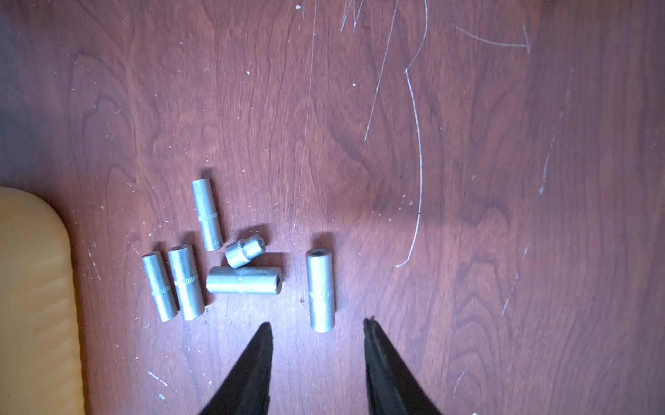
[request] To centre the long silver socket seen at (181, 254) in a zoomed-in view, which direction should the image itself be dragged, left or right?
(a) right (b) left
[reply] (a) right
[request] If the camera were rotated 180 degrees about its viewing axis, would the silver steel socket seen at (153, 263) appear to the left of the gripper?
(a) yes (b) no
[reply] (b) no
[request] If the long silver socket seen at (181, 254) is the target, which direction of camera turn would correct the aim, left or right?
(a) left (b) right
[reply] (a) left
